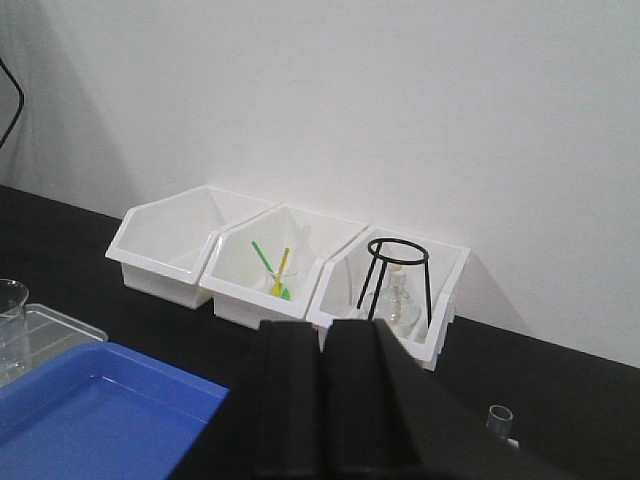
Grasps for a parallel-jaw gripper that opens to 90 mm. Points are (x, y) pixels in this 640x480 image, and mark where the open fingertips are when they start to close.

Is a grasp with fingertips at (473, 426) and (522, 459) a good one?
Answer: Yes

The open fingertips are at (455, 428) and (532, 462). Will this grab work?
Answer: Yes

